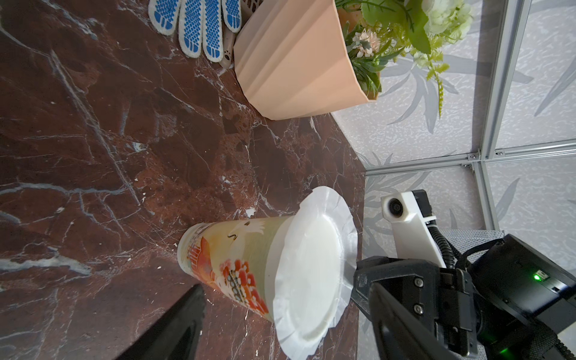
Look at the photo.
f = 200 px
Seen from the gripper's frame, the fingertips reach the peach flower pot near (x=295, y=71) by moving 1.1cm to the right, 8.6cm up and 22.7cm forward.
